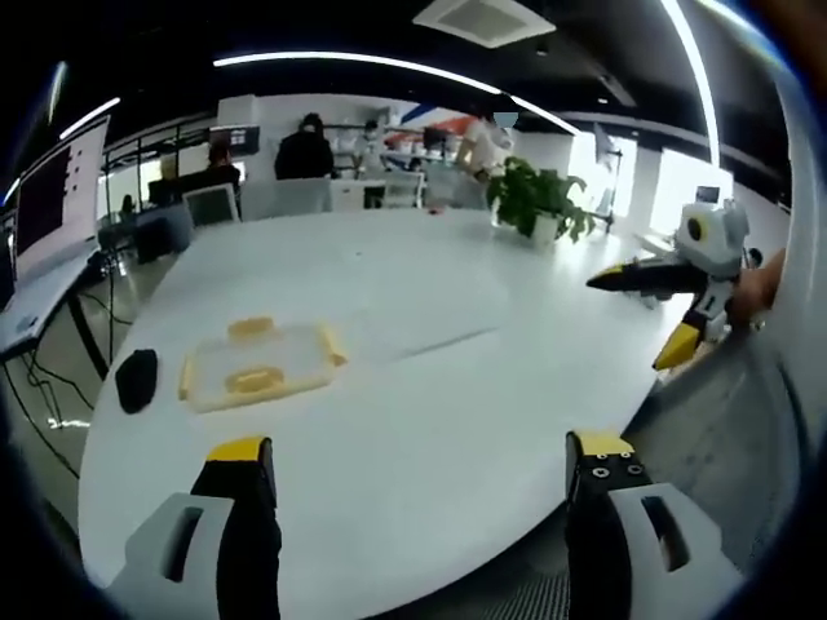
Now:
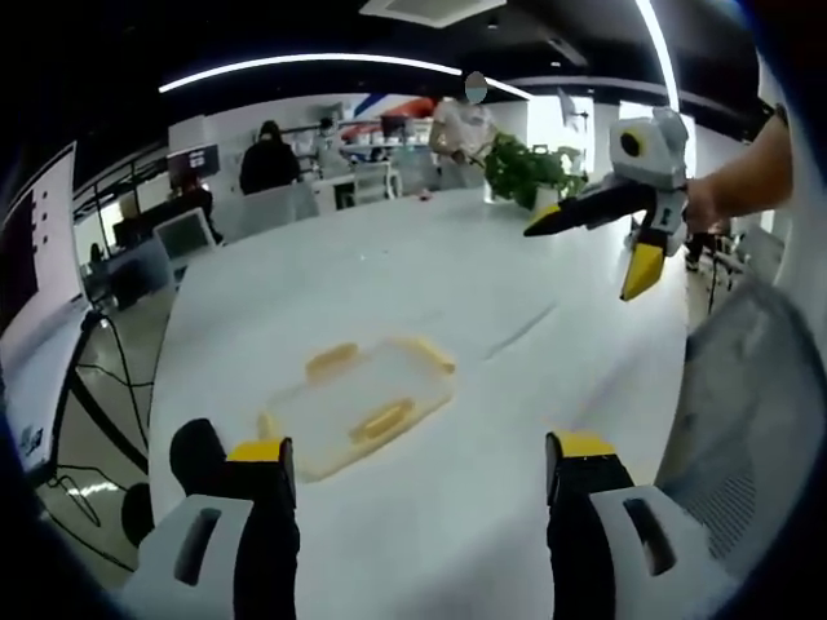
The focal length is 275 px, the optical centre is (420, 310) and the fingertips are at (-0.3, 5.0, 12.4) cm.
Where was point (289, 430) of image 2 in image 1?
[199, 373]
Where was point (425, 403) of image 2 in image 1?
[300, 381]
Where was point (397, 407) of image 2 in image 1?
[265, 372]
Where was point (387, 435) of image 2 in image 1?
[257, 395]
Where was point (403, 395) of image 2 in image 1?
[278, 366]
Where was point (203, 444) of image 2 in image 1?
[145, 371]
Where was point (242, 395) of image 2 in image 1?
[185, 340]
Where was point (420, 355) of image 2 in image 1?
[322, 343]
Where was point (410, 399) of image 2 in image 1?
[281, 371]
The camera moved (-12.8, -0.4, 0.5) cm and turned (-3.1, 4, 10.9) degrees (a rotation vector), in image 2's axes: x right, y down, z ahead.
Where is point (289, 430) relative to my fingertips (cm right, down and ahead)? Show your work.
In image 1: (199, 373)
Lens distortion: too large to triangulate
Depth ≈ 21.9 cm
Right of the camera ≈ -12.2 cm
Down from the camera ≈ 11.3 cm
From the fingertips = (right, down, depth) − fingertips = (-12.2, 11.3, 21.9) − (-0.3, 5.0, 12.4) = (-11.9, 6.3, 9.5) cm
Would the fingertips close on that exact spot? no
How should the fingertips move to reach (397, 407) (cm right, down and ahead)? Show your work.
In image 1: (265, 372)
Lens distortion: too large to triangulate
Depth ≈ 20.8 cm
Right of the camera ≈ -1.8 cm
Down from the camera ≈ 7.7 cm
From the fingertips = (right, down, depth) − fingertips = (-1.8, 7.7, 20.8) − (-0.3, 5.0, 12.4) = (-1.5, 2.7, 8.4) cm
Would the fingertips close on that exact spot? no
